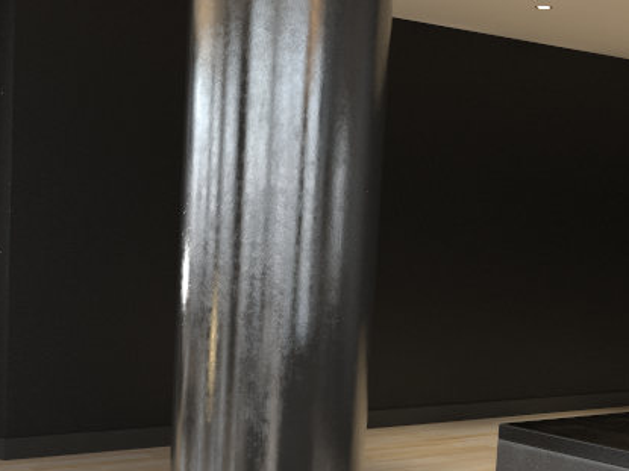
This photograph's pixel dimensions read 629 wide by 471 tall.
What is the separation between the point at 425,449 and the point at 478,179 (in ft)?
7.13

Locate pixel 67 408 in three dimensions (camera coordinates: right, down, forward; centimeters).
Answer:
(-141, 98, 757)

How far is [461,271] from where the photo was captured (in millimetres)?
9549

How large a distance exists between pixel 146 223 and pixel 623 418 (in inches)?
206

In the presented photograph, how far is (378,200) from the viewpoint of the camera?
155 inches

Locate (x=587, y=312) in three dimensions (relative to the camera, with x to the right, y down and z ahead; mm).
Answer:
(2133, 607, 10479)

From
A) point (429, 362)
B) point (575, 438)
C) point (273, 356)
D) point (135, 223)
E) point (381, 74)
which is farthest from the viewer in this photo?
point (429, 362)

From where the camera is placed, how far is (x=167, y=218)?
313 inches

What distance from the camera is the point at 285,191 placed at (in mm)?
3589

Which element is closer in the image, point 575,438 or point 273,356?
point 575,438

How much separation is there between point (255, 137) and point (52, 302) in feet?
13.6

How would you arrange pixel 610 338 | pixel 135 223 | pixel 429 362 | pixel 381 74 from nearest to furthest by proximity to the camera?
pixel 381 74
pixel 135 223
pixel 429 362
pixel 610 338

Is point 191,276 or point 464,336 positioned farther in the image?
point 464,336

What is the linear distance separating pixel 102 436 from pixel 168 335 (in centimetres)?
74

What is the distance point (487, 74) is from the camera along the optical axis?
9.59m

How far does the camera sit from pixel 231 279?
3.61 meters

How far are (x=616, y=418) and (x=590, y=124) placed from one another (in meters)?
7.67

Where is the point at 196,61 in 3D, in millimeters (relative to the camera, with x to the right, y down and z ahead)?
(-323, -471, 3748)

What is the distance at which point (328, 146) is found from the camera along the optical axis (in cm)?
364

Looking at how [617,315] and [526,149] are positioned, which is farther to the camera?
[617,315]

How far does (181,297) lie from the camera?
382 cm

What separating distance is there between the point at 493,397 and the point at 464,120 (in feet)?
6.69

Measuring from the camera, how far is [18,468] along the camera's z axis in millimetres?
7108
